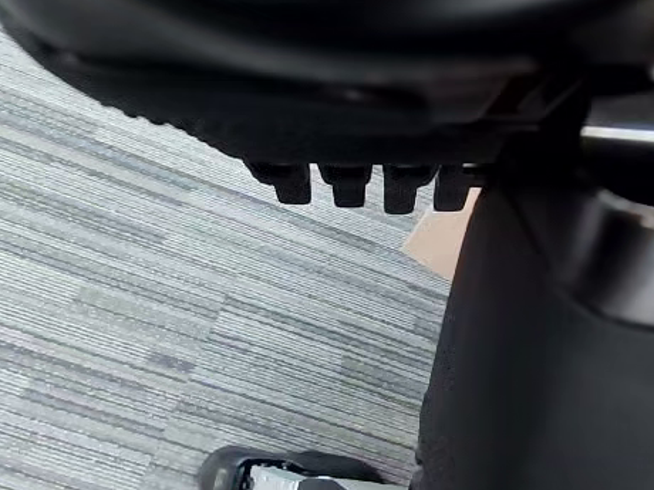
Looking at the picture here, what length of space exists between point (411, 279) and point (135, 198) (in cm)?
35.9

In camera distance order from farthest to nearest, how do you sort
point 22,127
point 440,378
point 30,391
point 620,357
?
point 22,127, point 30,391, point 440,378, point 620,357

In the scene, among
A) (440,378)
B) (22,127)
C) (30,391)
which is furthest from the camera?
(22,127)

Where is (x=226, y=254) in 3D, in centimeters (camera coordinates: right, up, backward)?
(-12.1, -1.3, -54.3)

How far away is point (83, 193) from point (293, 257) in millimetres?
259

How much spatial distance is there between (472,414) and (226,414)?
0.470 metres

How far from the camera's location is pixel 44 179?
553 millimetres

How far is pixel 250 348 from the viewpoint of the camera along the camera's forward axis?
19.94 inches

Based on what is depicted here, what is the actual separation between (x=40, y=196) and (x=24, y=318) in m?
0.144

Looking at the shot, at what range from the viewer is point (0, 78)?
0.592 meters

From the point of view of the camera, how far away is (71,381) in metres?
0.480

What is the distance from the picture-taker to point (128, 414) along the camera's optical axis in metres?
0.473

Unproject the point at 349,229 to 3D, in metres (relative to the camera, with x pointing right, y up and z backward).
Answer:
(0.031, 0.021, -0.572)

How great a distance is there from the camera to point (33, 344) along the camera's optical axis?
1.607ft

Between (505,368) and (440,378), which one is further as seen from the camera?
(440,378)

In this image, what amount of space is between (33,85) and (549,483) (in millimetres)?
715

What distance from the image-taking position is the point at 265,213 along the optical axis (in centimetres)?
56.8

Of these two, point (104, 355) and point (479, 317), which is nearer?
point (479, 317)

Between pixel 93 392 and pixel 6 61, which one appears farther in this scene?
pixel 6 61

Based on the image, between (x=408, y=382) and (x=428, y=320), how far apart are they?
8.4 cm

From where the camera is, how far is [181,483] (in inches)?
17.90

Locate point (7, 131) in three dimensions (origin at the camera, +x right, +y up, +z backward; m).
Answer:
(-0.382, 0.137, -0.569)

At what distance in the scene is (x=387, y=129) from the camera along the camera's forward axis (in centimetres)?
5.4
